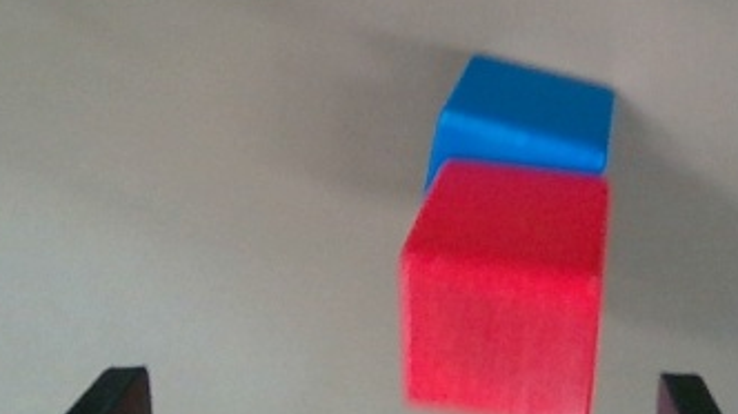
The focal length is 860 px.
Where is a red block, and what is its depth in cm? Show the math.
Position in the image: (501, 261)
Edges: (404, 285), (601, 306)
Size in the image = sqrt((601 - 404)^2 + (306 - 285)^2) = 198 px
Physical size: about 4.6 cm
Distance = focal length * physical size / size in the image = 860 * 4.6 / 198 = 20.0 cm
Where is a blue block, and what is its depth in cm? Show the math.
Position in the image: (512, 112)
Edges: (438, 118), (608, 152)
Size in the image = sqrt((608 - 438)^2 + (152 - 118)^2) = 173 px
Physical size: about 4.9 cm
Distance = focal length * physical size / size in the image = 860 * 4.9 / 173 = 24.4 cm
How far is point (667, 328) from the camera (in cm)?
31.4
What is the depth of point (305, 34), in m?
0.297
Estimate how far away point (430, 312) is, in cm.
20.3
